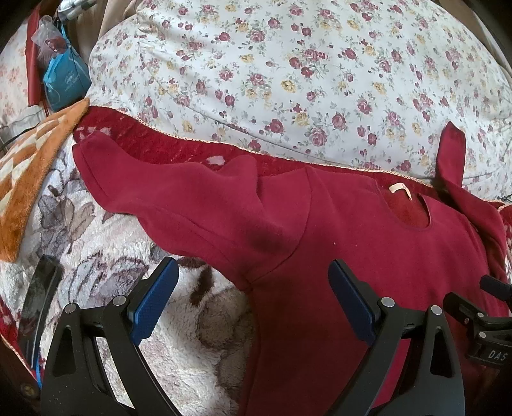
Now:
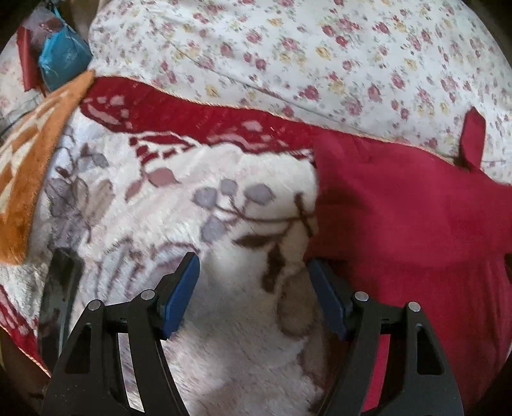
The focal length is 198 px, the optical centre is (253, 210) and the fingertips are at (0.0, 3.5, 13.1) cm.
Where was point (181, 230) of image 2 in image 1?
[134, 248]
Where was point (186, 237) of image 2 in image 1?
[137, 254]
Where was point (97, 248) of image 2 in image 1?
[75, 258]
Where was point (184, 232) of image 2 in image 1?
[136, 250]
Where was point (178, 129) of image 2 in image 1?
[155, 161]
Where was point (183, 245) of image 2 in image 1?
[134, 260]
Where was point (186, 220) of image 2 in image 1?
[140, 241]
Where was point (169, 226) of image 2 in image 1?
[127, 244]
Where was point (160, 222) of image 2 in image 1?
[124, 241]
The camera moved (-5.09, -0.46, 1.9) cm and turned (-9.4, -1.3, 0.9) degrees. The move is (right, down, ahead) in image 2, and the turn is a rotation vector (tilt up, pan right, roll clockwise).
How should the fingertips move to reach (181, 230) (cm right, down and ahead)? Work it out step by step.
Match in image 1: (134, 248)
Lens distortion: too large to triangulate
Estimated depth ≈ 14.8 cm
Right of the camera ≈ -5.7 cm
Down from the camera ≈ 1.6 cm
Offset = (right, down, depth) - fingertips = (-5.7, 1.6, 14.8) - (0.0, 3.5, 13.1) = (-5.7, -1.9, 1.7) cm
If I closed now, would that point be between the fingertips? no
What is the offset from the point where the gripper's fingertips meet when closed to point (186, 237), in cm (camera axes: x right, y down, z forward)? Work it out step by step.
Match in image 1: (137, 254)
Lens distortion: too large to triangulate
Estimated depth ≈ 14.6 cm
Right of the camera ≈ -5.2 cm
Down from the camera ≈ 2.2 cm
Offset = (right, down, depth) - fingertips = (-5.2, 2.2, 14.6) - (0.0, 3.5, 13.1) = (-5.2, -1.3, 1.5) cm
If I closed now, would that point be between the fingertips? no
